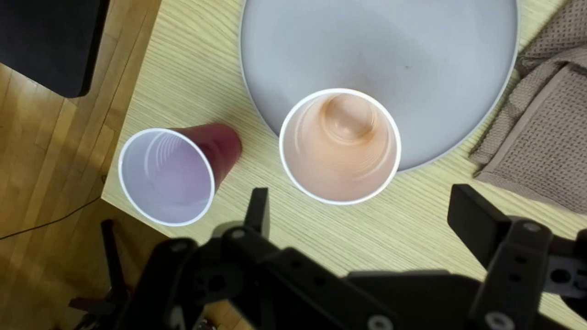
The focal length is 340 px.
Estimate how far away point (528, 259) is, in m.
0.092
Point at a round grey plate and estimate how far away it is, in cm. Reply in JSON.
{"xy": [418, 52], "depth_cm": 32.8}
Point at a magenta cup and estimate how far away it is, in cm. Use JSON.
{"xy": [176, 161], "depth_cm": 35.9}
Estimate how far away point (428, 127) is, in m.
0.346
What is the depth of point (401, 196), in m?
0.381
